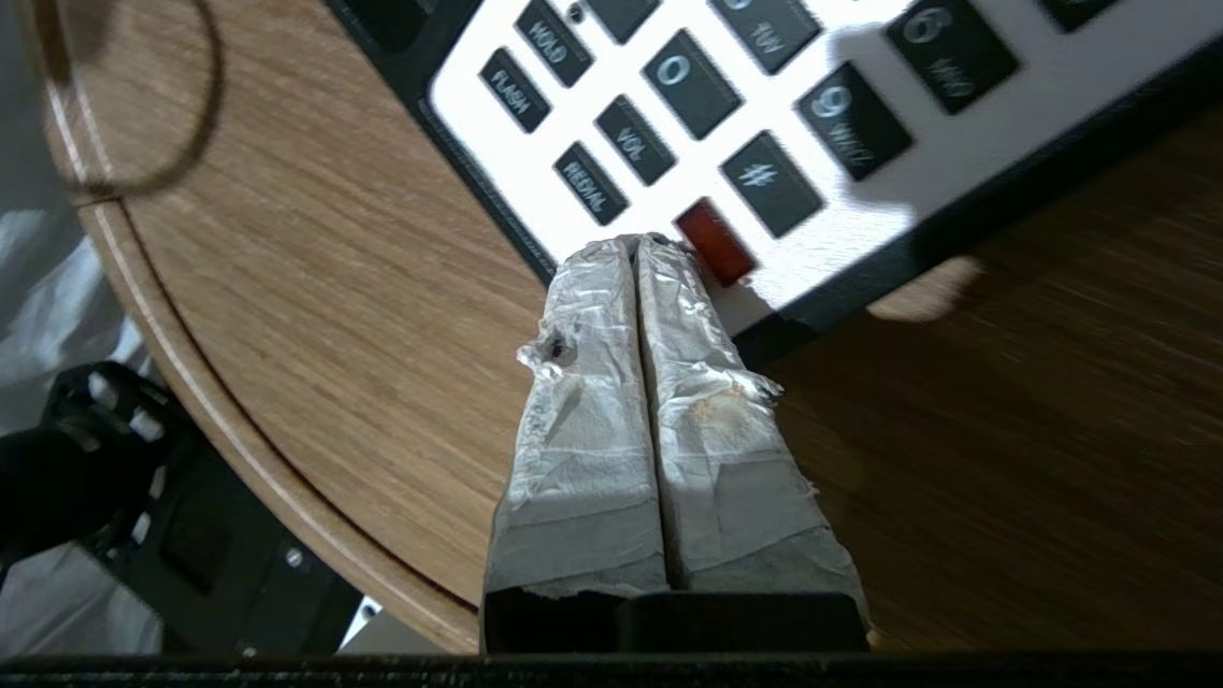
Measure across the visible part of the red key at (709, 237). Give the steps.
Actual size ≈ 1.5 cm
Edges: (689, 209), (739, 278)
Apparent size = √((739 − 689)² + (278 − 209)²) = 85 px
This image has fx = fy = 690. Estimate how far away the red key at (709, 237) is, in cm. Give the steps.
Depth = focal length × actual size / apparent size = 690 × 1.5 / 85 = 12.2 cm
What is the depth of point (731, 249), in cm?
12.1
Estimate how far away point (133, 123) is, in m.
0.235
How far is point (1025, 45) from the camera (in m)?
0.086
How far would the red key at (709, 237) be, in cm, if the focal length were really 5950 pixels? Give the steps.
Depth = focal length × actual size / apparent size = 5950 × 1.5 / 85 = 105.0 cm
